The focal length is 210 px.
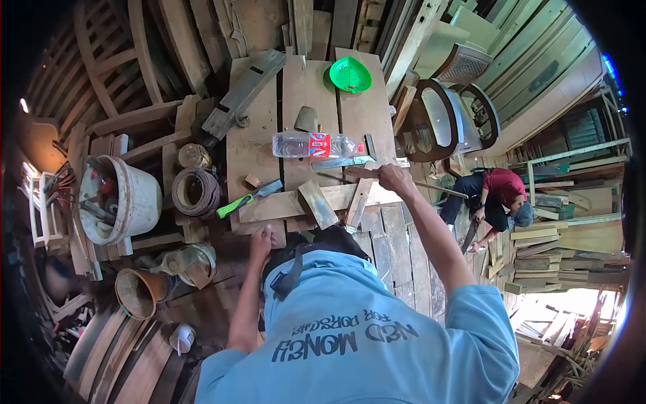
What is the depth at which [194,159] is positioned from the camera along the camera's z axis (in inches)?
25.02

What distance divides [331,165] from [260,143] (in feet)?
0.889

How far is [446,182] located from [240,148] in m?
1.666

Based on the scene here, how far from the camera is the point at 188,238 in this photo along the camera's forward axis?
31.48 inches

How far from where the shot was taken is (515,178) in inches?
41.41

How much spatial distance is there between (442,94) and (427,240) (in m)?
1.066

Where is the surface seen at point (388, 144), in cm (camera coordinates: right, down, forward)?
(27.5, -25.2, 78.5)

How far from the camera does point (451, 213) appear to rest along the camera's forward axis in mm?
1422

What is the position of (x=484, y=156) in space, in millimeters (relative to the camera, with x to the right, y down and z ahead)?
(1822, -552, 1717)

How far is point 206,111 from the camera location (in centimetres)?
75.5

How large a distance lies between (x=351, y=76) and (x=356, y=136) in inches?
11.47

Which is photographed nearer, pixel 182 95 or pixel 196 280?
pixel 182 95

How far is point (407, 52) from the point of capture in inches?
32.10

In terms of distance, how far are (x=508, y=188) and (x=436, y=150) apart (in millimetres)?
748

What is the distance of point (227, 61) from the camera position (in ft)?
2.279

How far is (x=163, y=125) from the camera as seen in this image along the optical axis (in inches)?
31.72

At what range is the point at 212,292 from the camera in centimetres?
127.4

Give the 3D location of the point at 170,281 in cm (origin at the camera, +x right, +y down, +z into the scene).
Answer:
(-89.7, 44.9, 94.2)

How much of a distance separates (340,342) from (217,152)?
80.5 cm
